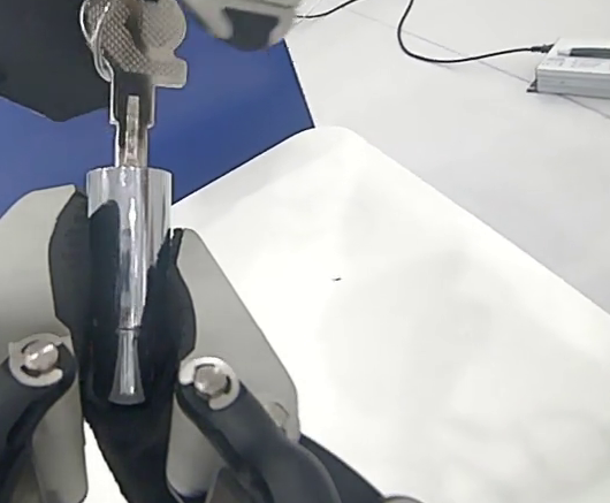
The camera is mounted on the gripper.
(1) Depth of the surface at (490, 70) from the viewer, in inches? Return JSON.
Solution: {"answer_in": 65.7}
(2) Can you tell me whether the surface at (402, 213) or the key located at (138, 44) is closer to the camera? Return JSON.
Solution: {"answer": "key located at (138, 44)"}
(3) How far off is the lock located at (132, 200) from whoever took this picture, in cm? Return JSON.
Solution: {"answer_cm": 11.1}
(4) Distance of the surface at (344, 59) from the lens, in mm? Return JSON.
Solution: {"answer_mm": 1964}
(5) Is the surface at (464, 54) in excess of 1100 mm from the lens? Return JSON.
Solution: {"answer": true}
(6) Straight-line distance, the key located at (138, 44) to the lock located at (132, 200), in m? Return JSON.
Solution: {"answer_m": 0.036}
